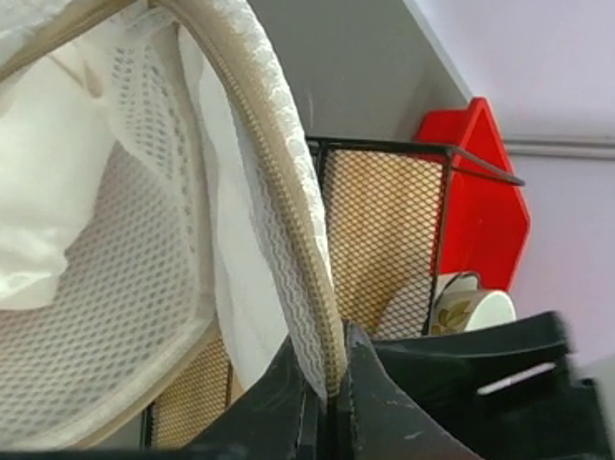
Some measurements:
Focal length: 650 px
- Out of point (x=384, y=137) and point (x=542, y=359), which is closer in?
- The nearer one is point (x=542, y=359).
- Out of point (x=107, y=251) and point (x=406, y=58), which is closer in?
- The nearer one is point (x=107, y=251).
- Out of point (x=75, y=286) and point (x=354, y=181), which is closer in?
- The nearer one is point (x=75, y=286).
